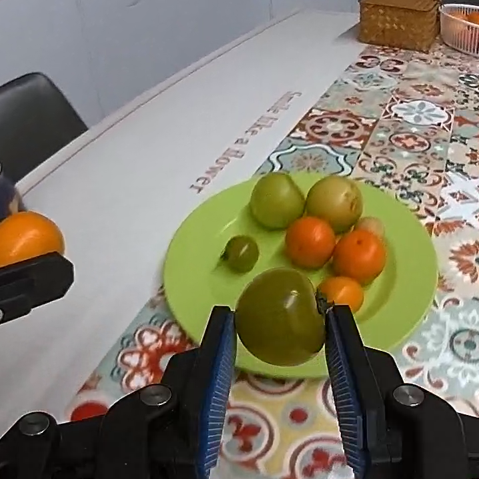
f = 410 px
<question>Measuring horizontal pixel position from the image's left edge, is the green fruit at pixel (279,324) farther from that edge than the orange tomato at pixel (361,252)?</question>
<answer>no</answer>
<question>If a box is put right beside the green fruit at pixel (279,324) on its right-hand side in the picture, is it horizontally closer to the orange tomato at pixel (361,252) than the green fruit at pixel (279,324) is?</question>
<answer>yes</answer>
